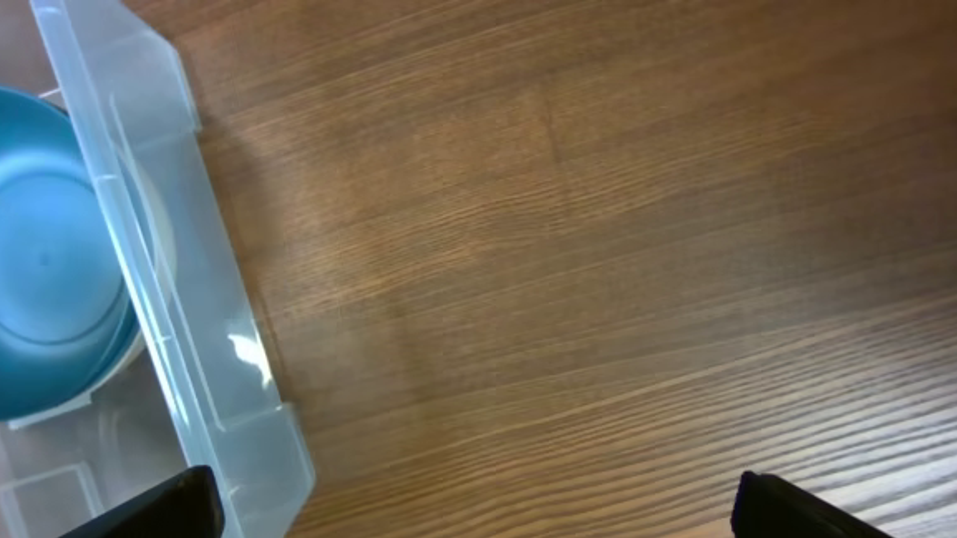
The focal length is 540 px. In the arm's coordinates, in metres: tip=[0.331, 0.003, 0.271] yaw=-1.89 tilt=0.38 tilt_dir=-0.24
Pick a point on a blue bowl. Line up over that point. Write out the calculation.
Blue bowl: pixel (48, 304)
Spot straight below the gripper: (506, 327)
Error right in the image ≈ -0.317 m
Error up in the image ≈ 0.015 m
Image right, in the arm's axes = (cos(yaw), sin(yaw)) = (cos(-1.89), sin(-1.89)) = (-0.314, -0.949)
Image up, in the arm's axes = (-sin(yaw), cos(yaw)) = (0.949, -0.314)
Move = error right × image right + error up × image up = -0.317 × (-0.314, -0.949) + 0.015 × (0.949, -0.314) = (0.114, 0.296) m
Target = tip + move = (0.331, 0.003) + (0.114, 0.296) = (0.445, 0.299) m
Length of the move = √(0.114² + 0.296²) = 0.317 m
Lined up before moving (within 0.02 m)? 0.317 ≥ 0.02, so no
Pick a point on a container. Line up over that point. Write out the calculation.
Container: pixel (121, 454)
Spot straight below the gripper: (506, 327)
Error right in the image ≈ -0.287 m
Error up in the image ≈ -0.098 m
Image right, in the arm's axes = (cos(yaw), sin(yaw)) = (cos(-1.89), sin(-1.89)) = (-0.314, -0.949)
Image up, in the arm's axes = (-sin(yaw), cos(yaw)) = (0.949, -0.314)
Move = error right × image right + error up × image up = -0.287 × (-0.314, -0.949) + (-0.098) × (0.949, -0.314) = (-0.003, 0.303) m
Target = tip + move = (0.331, 0.003) + (-0.003, 0.303) = (0.328, 0.306) m
Length of the move = √((-0.003)² + 0.303²) = 0.303 m
Lined up before moving (within 0.02 m)? 0.303 ≥ 0.02, so no
